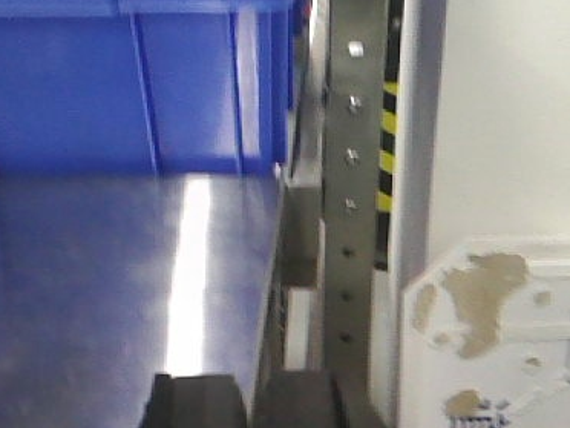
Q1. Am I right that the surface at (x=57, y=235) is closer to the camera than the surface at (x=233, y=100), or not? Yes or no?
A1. yes

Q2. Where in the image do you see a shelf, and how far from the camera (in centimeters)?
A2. (x=359, y=106), 66.9 centimetres

